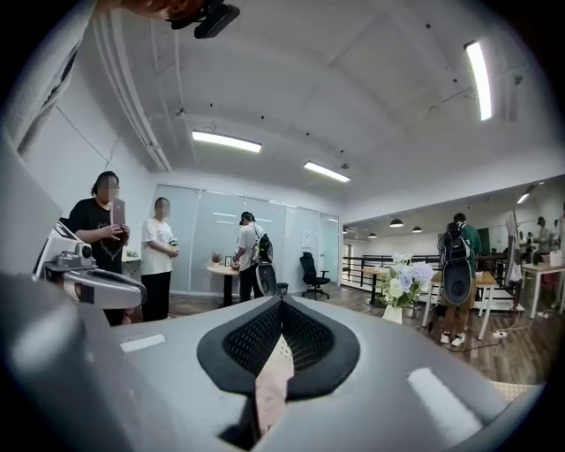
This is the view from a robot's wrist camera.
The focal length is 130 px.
Please tell me whether the surface at (252, 253) or the surface at (322, 138) is farther from the camera.
The surface at (322, 138)
Any idea how far the surface at (188, 181) is from the surface at (322, 138)?
10.3 feet
How much larger is the depth of the surface at (350, 171) than that of the surface at (228, 127)?
4.0 feet
Can you tell how far the surface at (301, 103) is from the camera?
6.1 feet
what is distance of the surface at (342, 137) to the camera
8.2 feet
Estimate depth: the surface at (188, 181).
8.3 feet
